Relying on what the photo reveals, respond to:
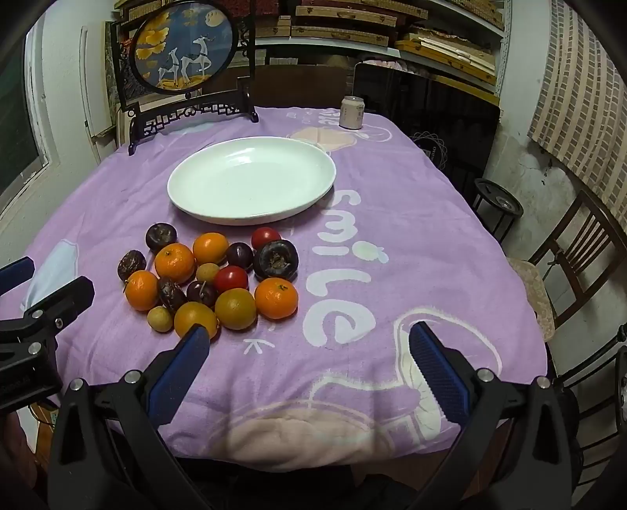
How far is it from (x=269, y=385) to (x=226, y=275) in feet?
0.339

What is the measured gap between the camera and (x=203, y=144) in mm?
464

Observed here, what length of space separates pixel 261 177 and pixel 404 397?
348 millimetres

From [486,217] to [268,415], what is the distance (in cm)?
161.5

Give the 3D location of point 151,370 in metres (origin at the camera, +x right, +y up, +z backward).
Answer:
(-0.057, -0.041, -0.065)

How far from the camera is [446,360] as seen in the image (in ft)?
0.242

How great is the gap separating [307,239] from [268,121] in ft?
1.621

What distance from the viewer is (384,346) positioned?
191 mm

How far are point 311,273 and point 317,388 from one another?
0.119 metres

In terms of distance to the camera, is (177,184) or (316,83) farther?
(316,83)

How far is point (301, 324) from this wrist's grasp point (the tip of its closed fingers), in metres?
0.083

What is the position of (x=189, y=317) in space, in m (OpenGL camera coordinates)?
(-0.098, -0.049, -0.173)

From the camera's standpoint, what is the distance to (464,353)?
18.3cm

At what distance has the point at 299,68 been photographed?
1.002 m

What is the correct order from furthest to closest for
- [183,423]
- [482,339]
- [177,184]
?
1. [177,184]
2. [482,339]
3. [183,423]

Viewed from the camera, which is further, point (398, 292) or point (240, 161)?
point (240, 161)

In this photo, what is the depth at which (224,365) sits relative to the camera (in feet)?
0.568

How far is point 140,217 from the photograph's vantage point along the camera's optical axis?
0.293 m

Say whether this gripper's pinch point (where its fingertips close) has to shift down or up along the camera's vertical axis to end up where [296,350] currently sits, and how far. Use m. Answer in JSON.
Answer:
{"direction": "down", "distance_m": 0.042}

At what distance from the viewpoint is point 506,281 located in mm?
240

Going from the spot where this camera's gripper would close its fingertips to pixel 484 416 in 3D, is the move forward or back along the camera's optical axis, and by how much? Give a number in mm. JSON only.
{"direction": "back", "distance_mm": 85}

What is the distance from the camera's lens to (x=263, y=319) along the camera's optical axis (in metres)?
0.210

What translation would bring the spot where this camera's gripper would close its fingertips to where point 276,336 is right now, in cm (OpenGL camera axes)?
(-3.0, -3.2, -6.9)

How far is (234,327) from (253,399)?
6.2 cm

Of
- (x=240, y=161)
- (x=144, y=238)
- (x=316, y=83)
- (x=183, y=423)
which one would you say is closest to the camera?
(x=183, y=423)

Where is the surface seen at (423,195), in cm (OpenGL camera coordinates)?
(18.7, 10.0, -36.2)
